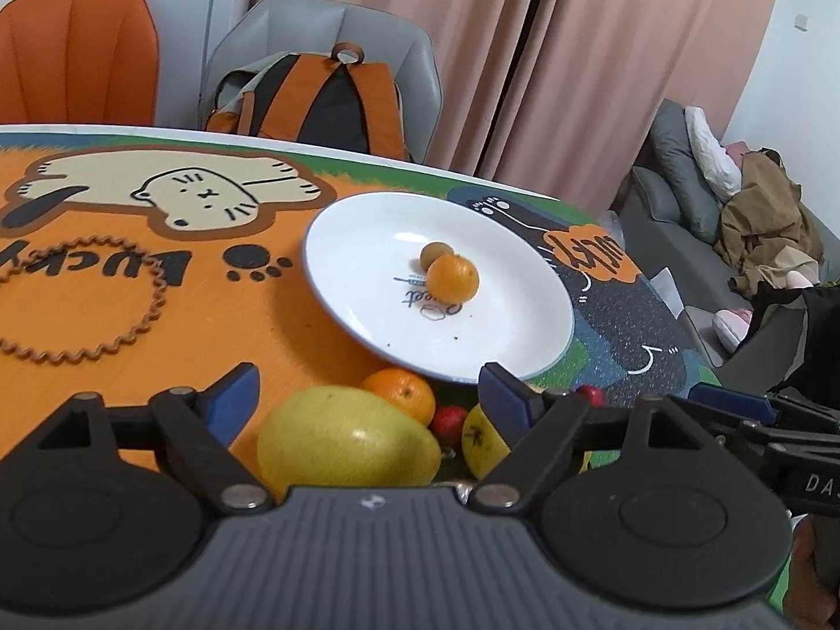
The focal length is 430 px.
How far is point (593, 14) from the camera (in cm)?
132.8
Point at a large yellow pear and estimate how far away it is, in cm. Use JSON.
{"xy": [341, 436], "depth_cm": 16.5}
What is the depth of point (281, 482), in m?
0.167
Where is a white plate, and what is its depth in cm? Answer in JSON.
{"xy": [363, 244], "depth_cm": 34.6}
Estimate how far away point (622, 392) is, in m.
0.301
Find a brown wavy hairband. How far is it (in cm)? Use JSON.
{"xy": [9, 347], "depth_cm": 19.6}
